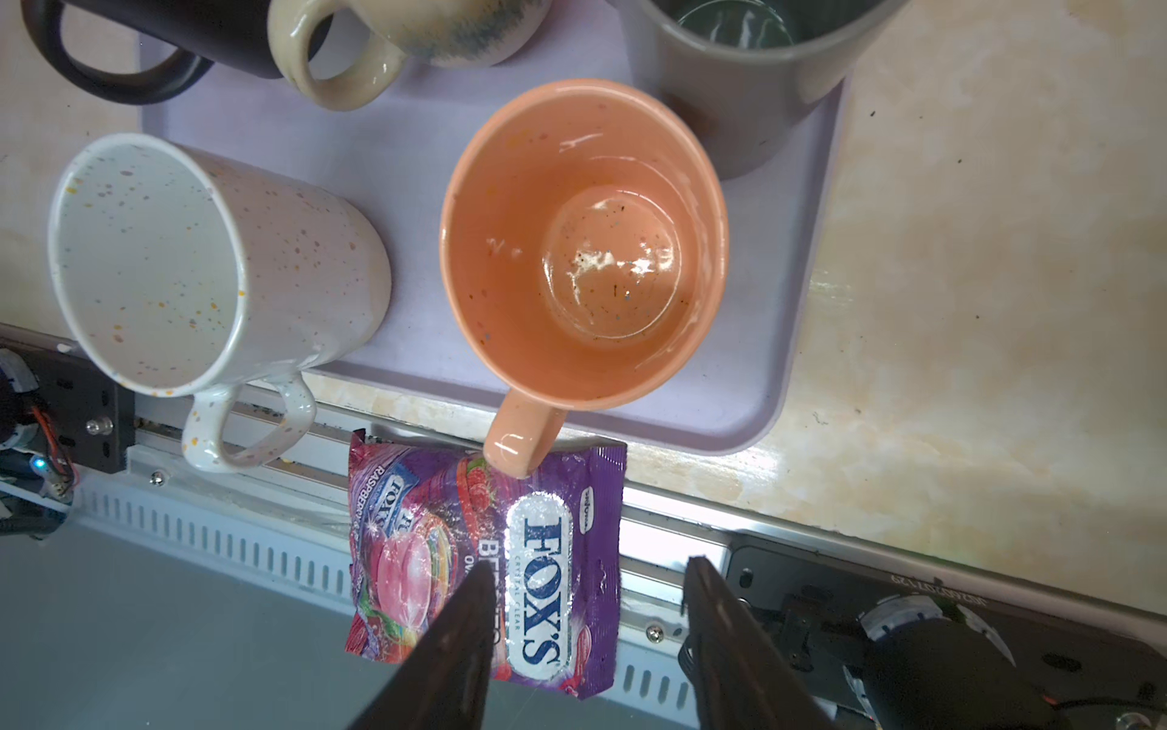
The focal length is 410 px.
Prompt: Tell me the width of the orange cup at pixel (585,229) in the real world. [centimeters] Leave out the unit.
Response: 8.7

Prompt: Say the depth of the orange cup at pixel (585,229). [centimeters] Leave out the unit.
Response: 19.7

